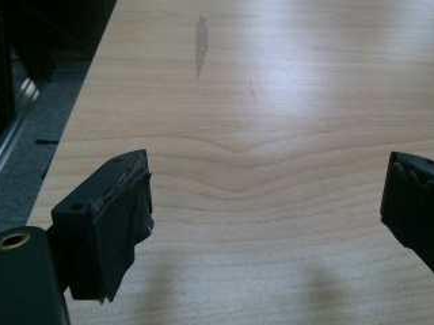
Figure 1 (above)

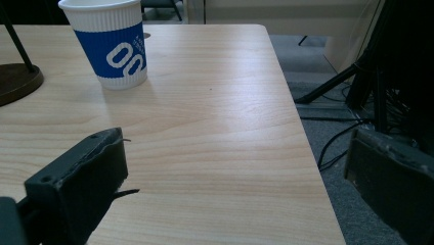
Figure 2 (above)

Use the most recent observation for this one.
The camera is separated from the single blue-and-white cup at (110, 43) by 8.8 inches.
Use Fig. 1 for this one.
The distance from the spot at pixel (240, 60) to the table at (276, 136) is 3.1 inches.
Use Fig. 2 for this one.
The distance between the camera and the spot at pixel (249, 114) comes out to 8.6 inches.
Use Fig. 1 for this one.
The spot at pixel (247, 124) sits 6.6 inches from the camera.
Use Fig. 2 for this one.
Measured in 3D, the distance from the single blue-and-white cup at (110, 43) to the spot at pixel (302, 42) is 96.2 inches.
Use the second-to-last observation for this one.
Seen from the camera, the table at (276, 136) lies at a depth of 6.3 inches.
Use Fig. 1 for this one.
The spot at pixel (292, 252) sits 4.6 inches from the camera.
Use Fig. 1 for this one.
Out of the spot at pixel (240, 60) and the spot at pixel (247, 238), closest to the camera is the spot at pixel (247, 238).
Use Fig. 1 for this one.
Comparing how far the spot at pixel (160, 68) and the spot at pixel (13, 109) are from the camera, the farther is the spot at pixel (13, 109).
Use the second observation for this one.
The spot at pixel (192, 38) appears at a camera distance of 16.1 inches.
